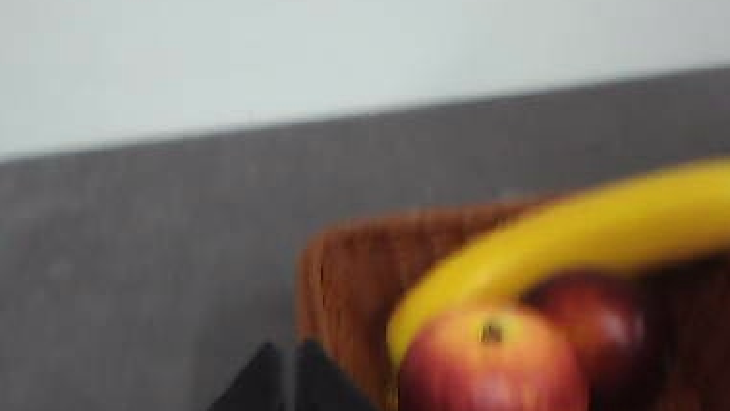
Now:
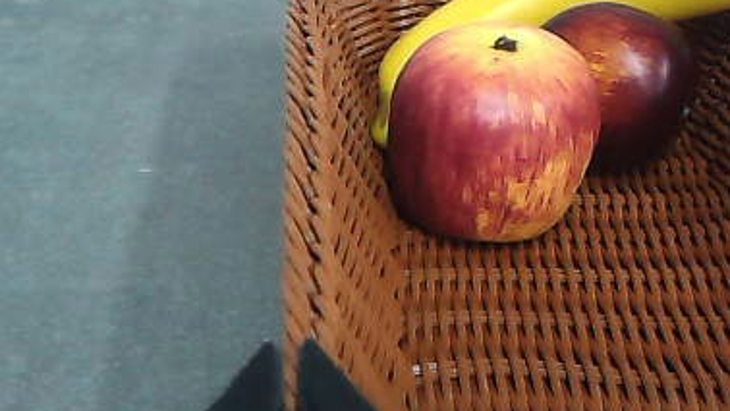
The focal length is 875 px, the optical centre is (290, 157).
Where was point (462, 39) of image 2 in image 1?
[454, 329]
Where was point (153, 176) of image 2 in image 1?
out of view
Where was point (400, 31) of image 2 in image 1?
[402, 292]
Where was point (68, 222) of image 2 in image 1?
out of view
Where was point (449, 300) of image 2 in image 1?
out of view
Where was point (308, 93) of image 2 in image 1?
hidden
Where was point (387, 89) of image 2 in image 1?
[394, 357]
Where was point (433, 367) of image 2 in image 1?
out of view
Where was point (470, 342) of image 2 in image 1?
out of view
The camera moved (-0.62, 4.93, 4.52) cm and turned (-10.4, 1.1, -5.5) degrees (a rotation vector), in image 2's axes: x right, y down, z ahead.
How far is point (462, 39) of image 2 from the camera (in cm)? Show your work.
Same point in image 1: (454, 329)
Lens distortion: small
Corrected for the turn = (454, 329) rotated by (10.4, -1.1, 5.5) degrees = (424, 182)
Disparity in y = 182 - 39 = 143 px
Pixels from centre = 182 - 157 = 25 px
Depth = (focal length * move down - pixels from centre * move ahead) / disparity = (875 * 4.93 - 25 * 4.52) / 143 = (4313.75 - 113) / 143 = 4200.75 / 143 = 29.4 cm
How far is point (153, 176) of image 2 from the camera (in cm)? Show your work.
Same point in image 1: out of view, so can't triangulate
Depth by eye: about 37.1 cm
